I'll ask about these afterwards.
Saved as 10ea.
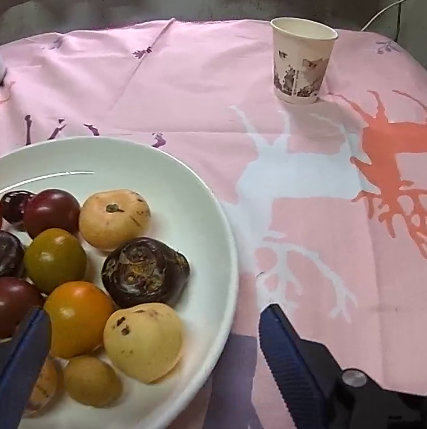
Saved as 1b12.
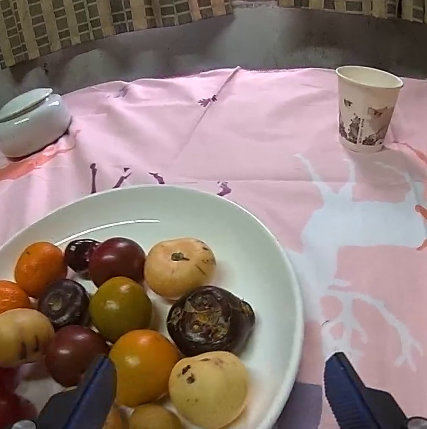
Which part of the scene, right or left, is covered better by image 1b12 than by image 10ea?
Left

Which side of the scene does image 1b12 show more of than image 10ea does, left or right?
Left

